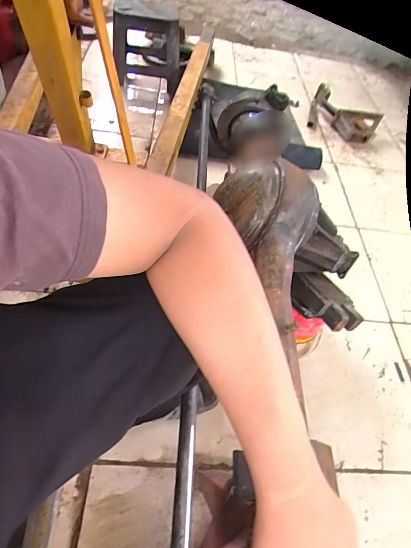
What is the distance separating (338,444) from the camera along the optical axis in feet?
2.598

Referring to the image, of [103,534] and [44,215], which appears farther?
[103,534]

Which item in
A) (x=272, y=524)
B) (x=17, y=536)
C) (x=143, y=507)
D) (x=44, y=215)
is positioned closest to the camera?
(x=44, y=215)

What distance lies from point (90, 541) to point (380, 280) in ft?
3.148

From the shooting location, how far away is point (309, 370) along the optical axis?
877 mm

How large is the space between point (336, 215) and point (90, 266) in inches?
40.65

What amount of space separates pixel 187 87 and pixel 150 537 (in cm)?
122.6

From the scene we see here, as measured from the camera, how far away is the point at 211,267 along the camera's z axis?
29.2 centimetres

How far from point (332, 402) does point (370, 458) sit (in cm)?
13.4

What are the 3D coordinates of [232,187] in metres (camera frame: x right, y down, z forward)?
(0.054, -0.171, 0.687)

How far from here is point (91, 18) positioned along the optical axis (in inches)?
23.86

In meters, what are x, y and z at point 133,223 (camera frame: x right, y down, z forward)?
(-0.057, -0.040, 0.278)

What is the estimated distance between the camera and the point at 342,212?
1.165 m

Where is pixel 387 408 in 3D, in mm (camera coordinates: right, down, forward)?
(440, 325, 843)

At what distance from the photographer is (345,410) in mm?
837

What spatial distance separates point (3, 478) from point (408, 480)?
797 millimetres

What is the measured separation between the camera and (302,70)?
1.455 m

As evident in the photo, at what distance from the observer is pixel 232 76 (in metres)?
1.445

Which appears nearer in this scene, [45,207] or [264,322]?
[45,207]

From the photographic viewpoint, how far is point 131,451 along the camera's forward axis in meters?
0.734

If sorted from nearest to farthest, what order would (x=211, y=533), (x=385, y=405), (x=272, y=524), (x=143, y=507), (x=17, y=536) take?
(x=272, y=524) < (x=17, y=536) < (x=211, y=533) < (x=143, y=507) < (x=385, y=405)

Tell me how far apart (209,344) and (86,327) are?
12.3 cm
